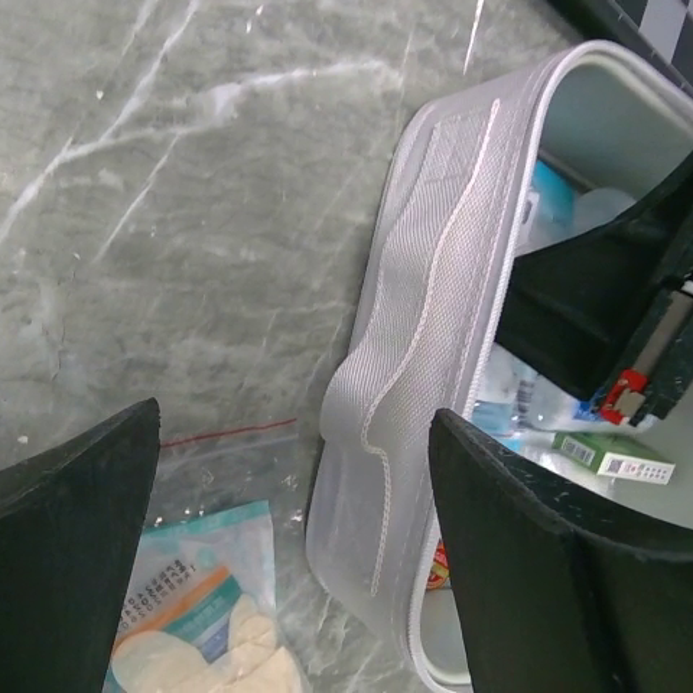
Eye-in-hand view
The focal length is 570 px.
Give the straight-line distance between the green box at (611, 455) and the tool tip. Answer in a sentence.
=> The gap from the gripper tips to the green box at (611, 455) is around 22.9 centimeters.
